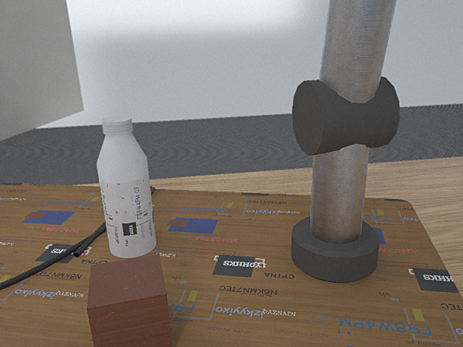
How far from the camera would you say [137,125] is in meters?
4.711

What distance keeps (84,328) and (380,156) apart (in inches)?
134.12

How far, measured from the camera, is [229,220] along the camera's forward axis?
531 mm

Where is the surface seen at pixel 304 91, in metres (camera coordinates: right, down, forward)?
(0.066, -0.074, 0.373)

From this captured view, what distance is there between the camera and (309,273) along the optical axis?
40.9cm

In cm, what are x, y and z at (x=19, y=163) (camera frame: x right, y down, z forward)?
(-183.2, -8.4, 356.4)

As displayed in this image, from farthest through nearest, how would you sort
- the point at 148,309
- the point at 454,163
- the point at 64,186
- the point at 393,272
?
the point at 454,163 > the point at 64,186 > the point at 393,272 > the point at 148,309

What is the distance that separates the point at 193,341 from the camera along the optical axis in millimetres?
336

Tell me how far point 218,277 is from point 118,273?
11.9 centimetres

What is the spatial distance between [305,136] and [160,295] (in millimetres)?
190

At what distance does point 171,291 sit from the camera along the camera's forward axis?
0.398m

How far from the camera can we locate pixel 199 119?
4885 mm

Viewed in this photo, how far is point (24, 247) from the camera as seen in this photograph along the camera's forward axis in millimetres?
484

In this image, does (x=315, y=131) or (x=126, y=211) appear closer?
(x=315, y=131)

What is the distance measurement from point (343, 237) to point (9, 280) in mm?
334

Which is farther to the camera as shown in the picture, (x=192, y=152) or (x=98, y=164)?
(x=192, y=152)

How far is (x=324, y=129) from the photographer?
346 mm
